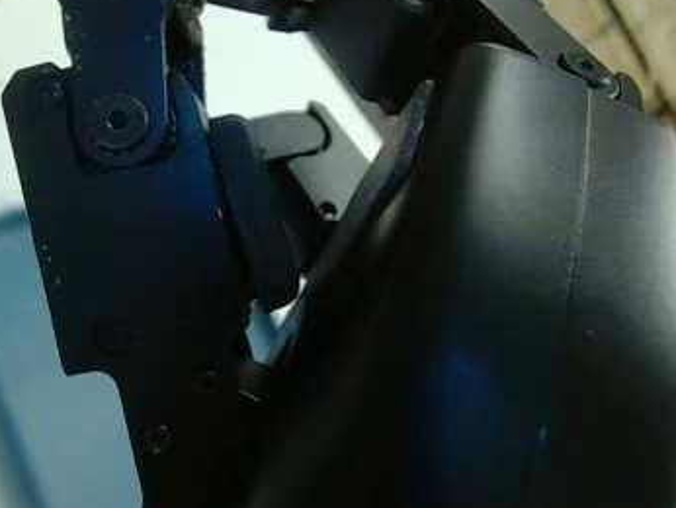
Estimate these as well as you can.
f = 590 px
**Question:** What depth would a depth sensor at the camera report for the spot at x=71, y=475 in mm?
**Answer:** 219mm

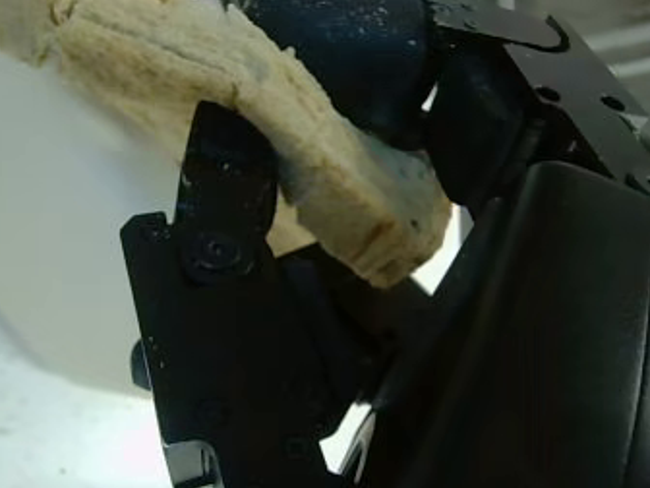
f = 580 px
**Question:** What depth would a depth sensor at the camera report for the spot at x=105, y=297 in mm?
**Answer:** 256mm

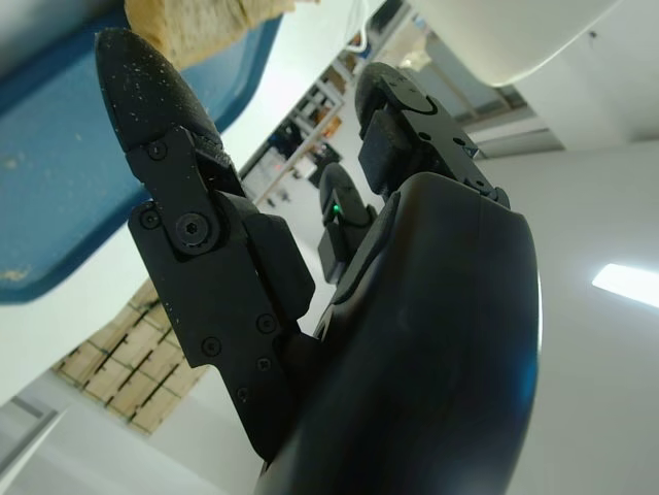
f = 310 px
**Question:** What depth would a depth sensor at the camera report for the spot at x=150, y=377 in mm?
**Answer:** 2662mm

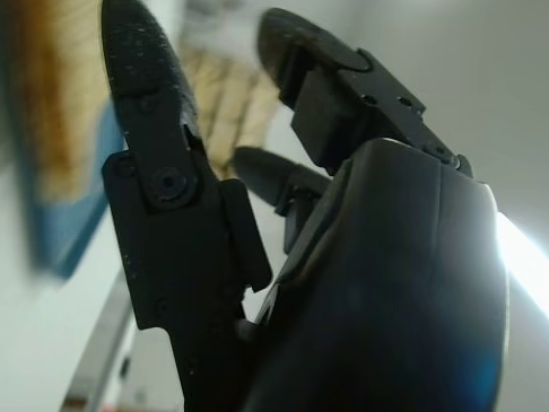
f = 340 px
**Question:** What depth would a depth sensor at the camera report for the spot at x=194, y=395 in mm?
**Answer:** 66mm

